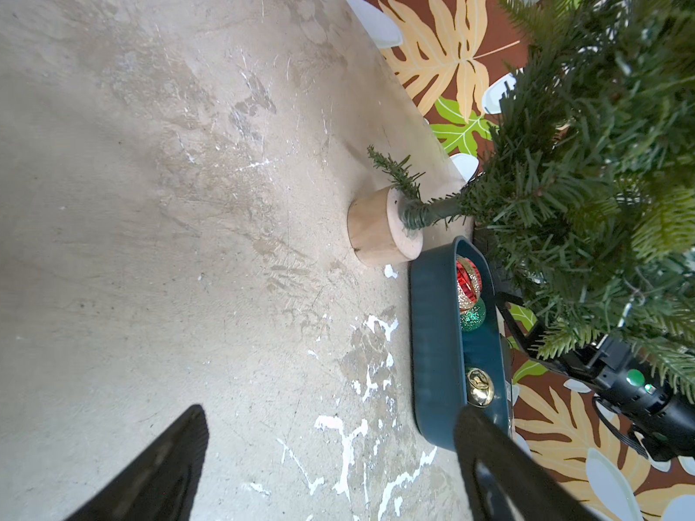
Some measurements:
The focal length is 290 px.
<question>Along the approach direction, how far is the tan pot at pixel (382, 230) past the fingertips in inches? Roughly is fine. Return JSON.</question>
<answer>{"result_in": 8}</answer>
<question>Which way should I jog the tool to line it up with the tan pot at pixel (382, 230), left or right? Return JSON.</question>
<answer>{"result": "right"}</answer>
